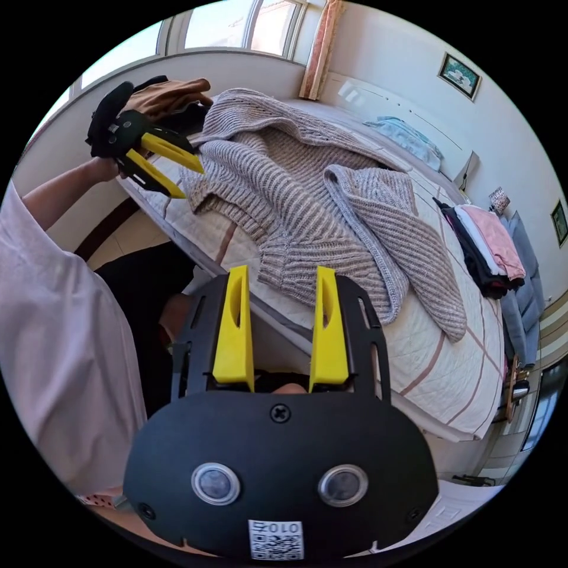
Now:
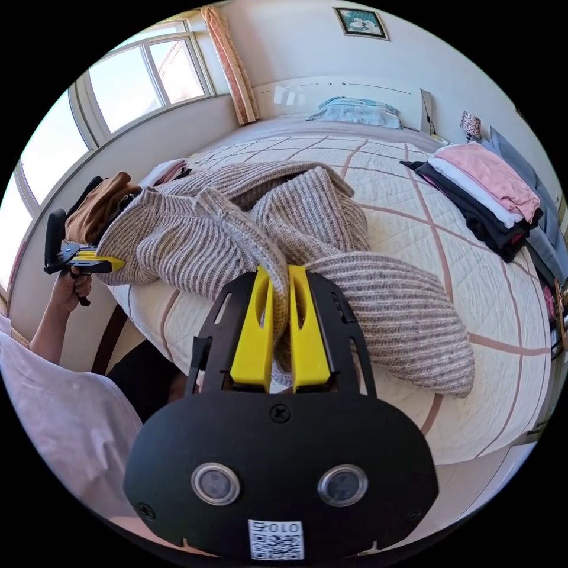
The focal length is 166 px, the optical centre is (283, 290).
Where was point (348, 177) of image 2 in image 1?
hidden
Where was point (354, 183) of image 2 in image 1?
hidden
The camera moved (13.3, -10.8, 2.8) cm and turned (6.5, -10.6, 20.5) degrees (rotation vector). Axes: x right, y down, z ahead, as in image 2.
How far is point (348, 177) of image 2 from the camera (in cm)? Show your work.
Same point in image 1: hidden, so can't triangulate
Estimated depth ≈ 29.3 cm
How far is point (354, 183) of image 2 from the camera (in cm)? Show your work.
Same point in image 1: hidden, so can't triangulate
Estimated depth ≈ 27.6 cm
